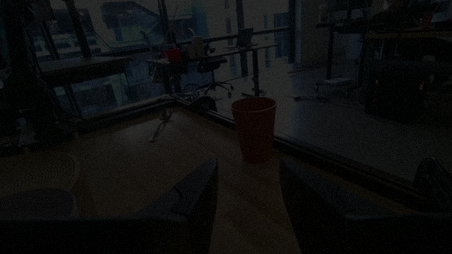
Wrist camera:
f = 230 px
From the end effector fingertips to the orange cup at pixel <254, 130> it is 27.0 centimetres.
